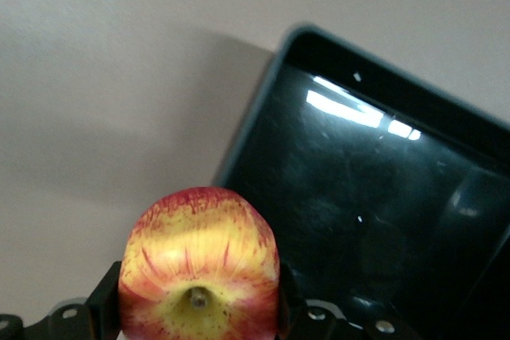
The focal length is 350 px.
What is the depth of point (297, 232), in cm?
34.8
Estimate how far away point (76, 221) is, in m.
0.34
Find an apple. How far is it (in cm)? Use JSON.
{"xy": [198, 277], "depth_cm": 12.3}
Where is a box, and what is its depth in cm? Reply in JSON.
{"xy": [364, 200], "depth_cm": 34.3}
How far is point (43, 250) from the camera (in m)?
0.34
